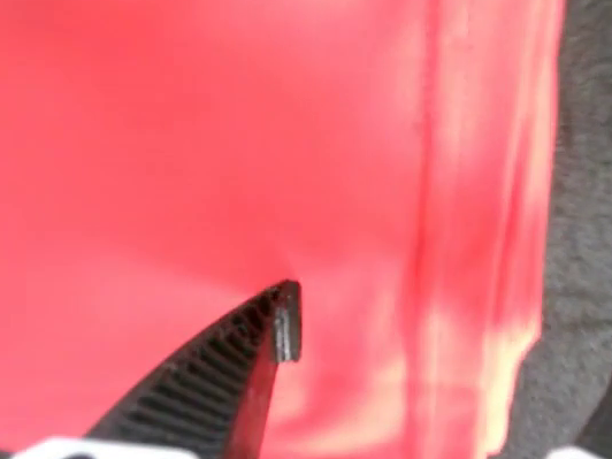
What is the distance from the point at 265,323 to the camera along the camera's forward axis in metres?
0.115

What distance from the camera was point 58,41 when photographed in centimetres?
12.5

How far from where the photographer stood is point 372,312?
146 millimetres

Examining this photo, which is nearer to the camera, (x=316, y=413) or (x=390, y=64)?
(x=390, y=64)

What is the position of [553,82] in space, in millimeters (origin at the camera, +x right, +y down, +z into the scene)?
(59, -35, 122)

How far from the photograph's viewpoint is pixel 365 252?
0.140 metres

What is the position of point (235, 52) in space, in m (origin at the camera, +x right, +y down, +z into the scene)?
(-0.017, -0.042, 0.123)

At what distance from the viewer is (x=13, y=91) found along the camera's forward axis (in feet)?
0.429

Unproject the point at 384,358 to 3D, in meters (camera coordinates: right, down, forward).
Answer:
(0.023, 0.037, 0.151)

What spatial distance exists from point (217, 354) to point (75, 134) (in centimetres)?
7.1

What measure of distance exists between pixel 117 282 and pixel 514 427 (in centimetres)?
12.7

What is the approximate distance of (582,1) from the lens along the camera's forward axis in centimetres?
11.8

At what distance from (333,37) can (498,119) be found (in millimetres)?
44

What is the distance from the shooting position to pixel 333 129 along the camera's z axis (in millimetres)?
128

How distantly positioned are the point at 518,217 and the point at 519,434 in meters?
0.075

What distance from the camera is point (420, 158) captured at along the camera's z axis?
12.9 cm

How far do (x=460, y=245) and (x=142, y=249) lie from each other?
0.282 feet

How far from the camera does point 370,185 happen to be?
13.3 centimetres

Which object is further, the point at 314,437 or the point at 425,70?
the point at 314,437

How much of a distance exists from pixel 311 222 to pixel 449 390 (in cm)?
6.4

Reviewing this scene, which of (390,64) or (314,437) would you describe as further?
(314,437)
